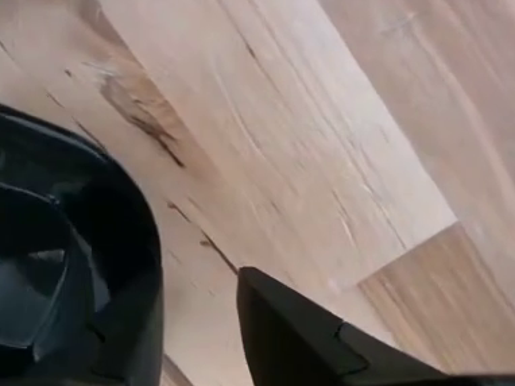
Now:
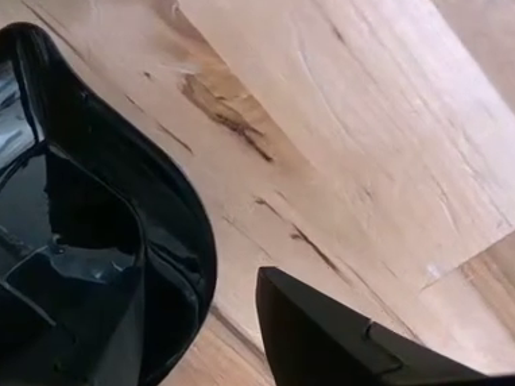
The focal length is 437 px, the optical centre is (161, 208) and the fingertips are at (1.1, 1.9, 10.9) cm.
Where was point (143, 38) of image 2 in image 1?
[66, 37]
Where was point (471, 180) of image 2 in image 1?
[369, 199]
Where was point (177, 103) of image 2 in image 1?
[95, 102]
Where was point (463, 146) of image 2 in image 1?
[362, 166]
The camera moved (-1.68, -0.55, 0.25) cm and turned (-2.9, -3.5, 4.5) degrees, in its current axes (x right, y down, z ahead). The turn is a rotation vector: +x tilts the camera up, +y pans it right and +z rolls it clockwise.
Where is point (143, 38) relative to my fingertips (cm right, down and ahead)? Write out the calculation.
In image 1: (66, 37)
Lens distortion: small
With the camera's turn undone = (66, 37) rotated by (2.9, 3.5, -4.5) degrees = (78, 20)
Shift in x = 78 − 143 = -65 px
Pixels from centre = 78 − 161 = -83 px
Depth = (focal length × move right − pixels from centre × move ahead) / shift = (437 × (-1.68) − (-83) × 0.25) / (-65) = (-734.16 − (-20.75)) / (-65) = -713.41 / (-65) = 11.0 cm
Right of the camera = (x − centre x) × depth / focal length = (143 − 161) × 11.0 / 437 = -0.5 cm
Down from the camera = (y − centre y) × depth / focal length = (38 − 208) × 11.0 / 437 = -4.3 cm
Offset = (right, down, depth) − fingertips = (-0.5, -4.3, 11.0) − (1.1, 1.9, 10.9) = (-1.6, -6.2, 0.1) cm
Between the fingers? no
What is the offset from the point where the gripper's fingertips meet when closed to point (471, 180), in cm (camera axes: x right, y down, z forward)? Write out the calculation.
In image 1: (369, 199)
Lens distortion: small
With the camera's turn undone = (369, 199) rotated by (2.9, 3.5, -4.5) degrees = (401, 158)
Shift in x = 401 − 471 = -70 px
Pixels from centre = 401 − 161 = 240 px
Depth = (focal length × move right − pixels from centre × move ahead) / shift = (437 × (-1.68) − 240 × 0.25) / (-70) = (-734.16 − 60) / (-70) = -794.16 / (-70) = 11.3 cm
Right of the camera = (x − centre x) × depth / focal length = (471 − 161) × 11.3 / 437 = 8.0 cm
Down from the camera = (y − centre y) × depth / focal length = (180 − 208) × 11.3 / 437 = -0.7 cm
Offset = (right, down, depth) − fingertips = (8.0, -0.7, 11.3) − (1.1, 1.9, 10.9) = (6.9, -2.6, 0.4) cm
Between the fingers? no
